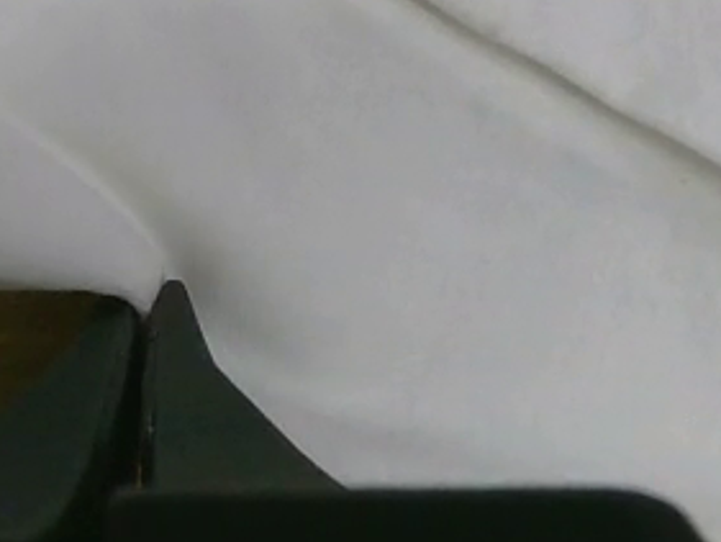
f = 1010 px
Q1. distance the surface at 691,14 and the surface at 119,98
Use millimetres. Answer in JSON.
A1. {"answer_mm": 90}

Q2. Given 300 mm, is the surface at 119,98 nearer the camera than that? Answer in JSON.
A2. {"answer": true}

Q3. What's the camera depth reading for the surface at 406,114? Use millimetres. Answer in JSON.
A3. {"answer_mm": 152}

Q4. Would you say the surface at 691,14 sits under 300 mm away from the camera? Answer in JSON.
A4. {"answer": true}

